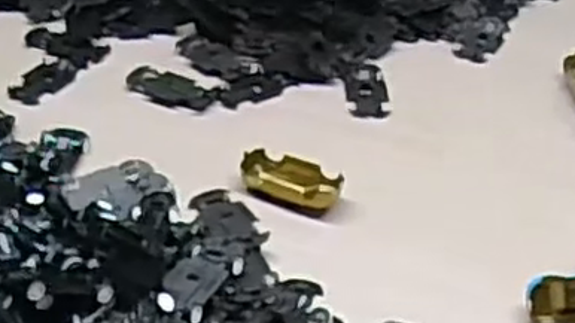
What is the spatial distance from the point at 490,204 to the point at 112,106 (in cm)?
26.1

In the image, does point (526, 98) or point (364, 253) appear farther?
point (526, 98)

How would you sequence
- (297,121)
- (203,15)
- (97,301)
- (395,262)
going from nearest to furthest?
(97,301) < (395,262) < (297,121) < (203,15)

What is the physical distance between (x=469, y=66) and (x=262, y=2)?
6.40 inches

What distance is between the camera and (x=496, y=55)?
75.8 centimetres

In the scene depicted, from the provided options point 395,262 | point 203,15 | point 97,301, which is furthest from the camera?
point 203,15

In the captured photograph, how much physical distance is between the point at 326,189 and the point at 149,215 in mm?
116

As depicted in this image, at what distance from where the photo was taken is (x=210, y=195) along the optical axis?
1.969 feet

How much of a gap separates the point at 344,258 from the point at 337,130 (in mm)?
130

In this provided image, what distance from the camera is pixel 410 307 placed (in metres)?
0.540

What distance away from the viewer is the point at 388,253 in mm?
575

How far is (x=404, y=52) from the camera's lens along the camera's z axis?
2.468ft

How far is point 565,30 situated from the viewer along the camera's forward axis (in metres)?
0.786

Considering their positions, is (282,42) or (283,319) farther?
(282,42)

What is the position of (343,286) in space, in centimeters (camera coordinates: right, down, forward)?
(3.1, 6.9, 55.0)

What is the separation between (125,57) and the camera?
2.375 feet

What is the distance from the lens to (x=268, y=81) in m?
0.709

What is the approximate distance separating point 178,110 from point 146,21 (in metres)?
0.117

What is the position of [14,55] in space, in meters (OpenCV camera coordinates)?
(-0.200, -0.077, 0.719)

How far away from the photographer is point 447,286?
555 mm

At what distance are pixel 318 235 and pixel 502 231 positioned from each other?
11.1 cm

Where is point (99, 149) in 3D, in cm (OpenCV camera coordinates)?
(-12.1, -0.8, 63.7)

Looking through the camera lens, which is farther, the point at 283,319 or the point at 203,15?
the point at 203,15
